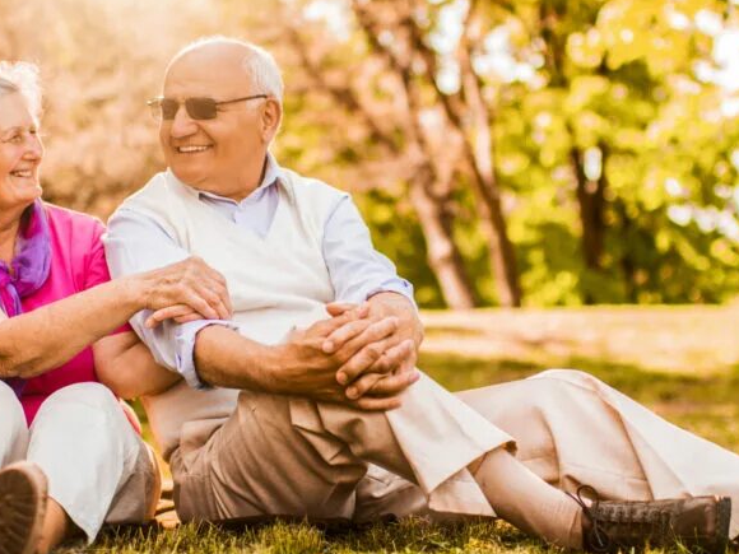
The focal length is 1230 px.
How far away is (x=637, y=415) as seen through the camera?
4.05 m

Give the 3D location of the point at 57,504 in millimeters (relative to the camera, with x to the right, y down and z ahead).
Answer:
(-864, 632, 3483)

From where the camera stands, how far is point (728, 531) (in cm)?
356

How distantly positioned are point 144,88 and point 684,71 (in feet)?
28.0

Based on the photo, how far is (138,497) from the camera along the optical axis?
4.07m

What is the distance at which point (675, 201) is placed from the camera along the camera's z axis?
73.2 ft

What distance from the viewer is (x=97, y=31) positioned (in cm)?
2011

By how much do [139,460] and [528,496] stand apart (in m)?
1.25

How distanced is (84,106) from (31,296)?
1618 centimetres

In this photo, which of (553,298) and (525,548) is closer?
(525,548)

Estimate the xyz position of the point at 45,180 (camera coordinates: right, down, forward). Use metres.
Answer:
(-5.11, -1.53, 19.51)

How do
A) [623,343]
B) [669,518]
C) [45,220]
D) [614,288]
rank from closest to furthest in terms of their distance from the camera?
[669,518]
[45,220]
[623,343]
[614,288]

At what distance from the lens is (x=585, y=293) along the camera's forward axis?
23.1m

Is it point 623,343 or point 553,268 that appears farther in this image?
point 553,268

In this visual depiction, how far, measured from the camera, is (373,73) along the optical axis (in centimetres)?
2116

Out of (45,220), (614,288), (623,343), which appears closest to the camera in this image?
(45,220)

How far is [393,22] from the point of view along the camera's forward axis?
19.5m

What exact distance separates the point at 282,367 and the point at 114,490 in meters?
0.63

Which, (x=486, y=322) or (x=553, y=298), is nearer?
(x=486, y=322)

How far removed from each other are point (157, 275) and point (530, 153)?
19.9m

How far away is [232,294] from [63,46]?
56.5ft

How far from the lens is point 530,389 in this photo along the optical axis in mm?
4202

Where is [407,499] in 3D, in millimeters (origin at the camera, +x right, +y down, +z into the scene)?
(131, 766, 4286)
